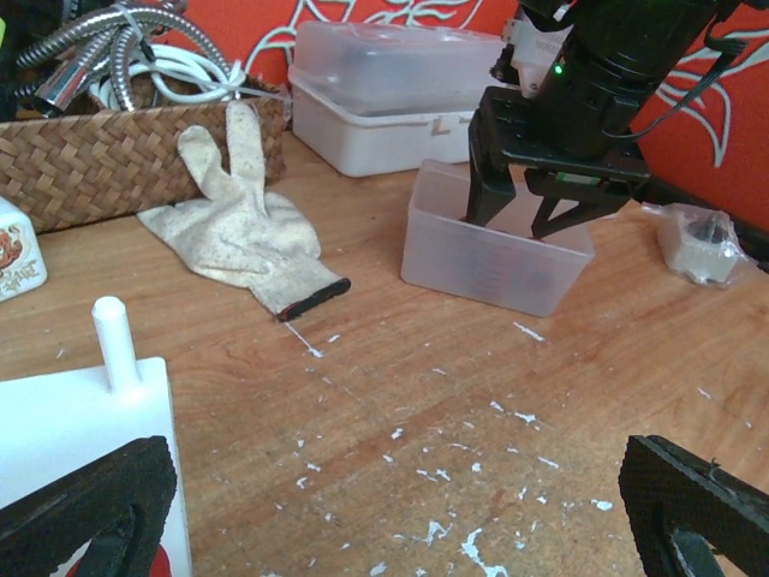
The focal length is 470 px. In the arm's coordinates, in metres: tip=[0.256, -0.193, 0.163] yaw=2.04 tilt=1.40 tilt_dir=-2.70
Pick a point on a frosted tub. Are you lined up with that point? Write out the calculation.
Frosted tub: pixel (493, 259)
Where the gripper would land, going straight down: below the picture
Offset right in the picture ≈ 0.092 m
Offset up in the picture ≈ 0.257 m
Picture right, in the arm's axes = (cos(yaw), sin(yaw)) = (cos(2.04), sin(2.04)) = (-0.452, 0.892)
Picture up, in the arm's axes = (-sin(yaw), cos(yaw)) = (-0.892, -0.452)
Move = offset right × picture right + offset up × picture up = 0.092 × (-0.452, 0.892) + 0.257 × (-0.892, -0.452) = (-0.271, -0.034) m
Goal = tip + move = (0.256, -0.193) + (-0.271, -0.034) = (-0.015, -0.227) m
Length of the move = √((-0.271)² + (-0.034)²) = 0.273 m
Lined up (within 0.02 m)? 0.273 ≥ 0.02, so no
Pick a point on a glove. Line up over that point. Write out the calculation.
Glove: pixel (246, 228)
Where the gripper would land, going straight down: below the picture
Offset right in the picture ≈ -0.103 m
Offset up in the picture ≈ 0.275 m
Picture right, in the arm's axes = (cos(yaw), sin(yaw)) = (cos(2.04), sin(2.04)) = (-0.452, 0.892)
Picture up, in the arm's axes = (-sin(yaw), cos(yaw)) = (-0.892, -0.452)
Move = offset right × picture right + offset up × picture up = -0.103 × (-0.452, 0.892) + 0.275 × (-0.892, -0.452) = (-0.199, -0.216) m
Goal = tip + move = (0.256, -0.193) + (-0.199, -0.216) = (0.057, -0.409) m
Length of the move = √((-0.199)² + (-0.216)²) = 0.294 m
Lined up already (within 0.02 m)? 0.294 ≥ 0.02, so no
